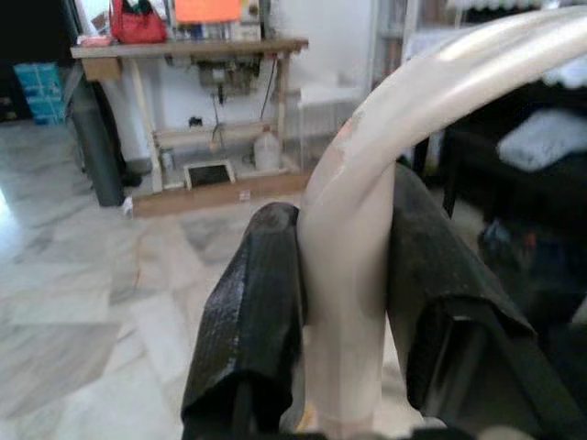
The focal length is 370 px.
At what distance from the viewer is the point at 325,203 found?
0.067 metres

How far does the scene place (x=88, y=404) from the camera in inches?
34.78

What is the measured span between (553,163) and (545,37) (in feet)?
3.571

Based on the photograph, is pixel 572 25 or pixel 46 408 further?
pixel 46 408

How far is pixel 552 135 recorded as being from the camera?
1.000 m

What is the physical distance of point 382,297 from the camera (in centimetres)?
7.9

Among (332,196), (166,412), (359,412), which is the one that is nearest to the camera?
(332,196)

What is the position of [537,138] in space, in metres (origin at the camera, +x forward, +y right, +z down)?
(1.010, 0.672, -0.209)

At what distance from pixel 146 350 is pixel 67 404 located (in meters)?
0.206

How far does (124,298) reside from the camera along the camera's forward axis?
1206mm

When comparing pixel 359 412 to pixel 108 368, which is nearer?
pixel 359 412

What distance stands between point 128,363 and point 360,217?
109.2cm

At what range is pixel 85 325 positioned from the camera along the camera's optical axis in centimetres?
110.0

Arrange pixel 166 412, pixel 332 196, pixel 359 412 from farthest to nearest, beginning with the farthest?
pixel 166 412 → pixel 359 412 → pixel 332 196

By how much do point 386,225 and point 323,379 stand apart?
47 mm

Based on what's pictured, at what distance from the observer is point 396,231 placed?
0.071 meters

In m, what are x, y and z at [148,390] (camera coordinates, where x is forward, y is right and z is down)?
(0.910, -0.358, 0.435)

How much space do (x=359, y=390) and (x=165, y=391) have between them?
95.8 centimetres

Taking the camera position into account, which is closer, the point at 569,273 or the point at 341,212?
the point at 341,212

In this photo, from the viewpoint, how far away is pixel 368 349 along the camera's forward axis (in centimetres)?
8.9

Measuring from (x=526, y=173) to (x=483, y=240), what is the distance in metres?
0.238

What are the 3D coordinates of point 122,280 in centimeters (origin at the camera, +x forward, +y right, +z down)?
(128.6, -59.5, 22.7)

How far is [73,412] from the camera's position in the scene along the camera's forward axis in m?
0.871
